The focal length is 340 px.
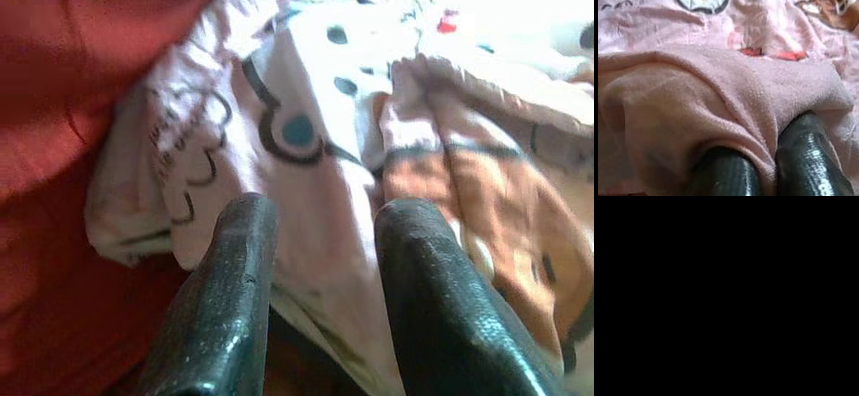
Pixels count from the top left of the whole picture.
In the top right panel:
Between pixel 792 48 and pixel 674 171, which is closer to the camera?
pixel 674 171

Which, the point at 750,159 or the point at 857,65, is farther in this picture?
the point at 857,65

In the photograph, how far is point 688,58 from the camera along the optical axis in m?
0.083

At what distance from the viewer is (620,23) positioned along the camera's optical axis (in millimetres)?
540

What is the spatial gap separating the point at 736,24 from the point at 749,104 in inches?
22.26

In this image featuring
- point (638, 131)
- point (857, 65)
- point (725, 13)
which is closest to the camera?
point (638, 131)

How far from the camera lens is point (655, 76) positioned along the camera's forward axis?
0.083 metres

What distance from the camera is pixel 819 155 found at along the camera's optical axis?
0.215 feet

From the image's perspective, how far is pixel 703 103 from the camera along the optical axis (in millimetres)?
73

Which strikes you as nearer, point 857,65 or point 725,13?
point 857,65

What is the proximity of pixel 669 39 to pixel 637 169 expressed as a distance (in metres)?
0.492

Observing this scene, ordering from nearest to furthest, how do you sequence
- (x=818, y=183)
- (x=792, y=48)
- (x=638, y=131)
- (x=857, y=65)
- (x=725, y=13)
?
(x=818, y=183) < (x=638, y=131) < (x=857, y=65) < (x=792, y=48) < (x=725, y=13)

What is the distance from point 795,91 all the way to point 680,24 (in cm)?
52.4

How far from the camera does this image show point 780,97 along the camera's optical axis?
0.264ft

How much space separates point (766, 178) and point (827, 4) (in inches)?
29.40

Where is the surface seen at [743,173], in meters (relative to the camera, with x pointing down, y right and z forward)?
(0.014, 0.003, 0.059)

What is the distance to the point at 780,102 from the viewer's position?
0.079 metres

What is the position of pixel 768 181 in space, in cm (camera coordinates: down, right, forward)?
(1.6, 0.8, 6.4)

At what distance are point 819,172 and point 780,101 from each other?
2.4 cm

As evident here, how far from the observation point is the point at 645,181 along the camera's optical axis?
83 millimetres

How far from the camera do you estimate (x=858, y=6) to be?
0.696 meters

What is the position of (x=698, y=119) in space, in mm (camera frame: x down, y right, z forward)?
(5, -6, 69)
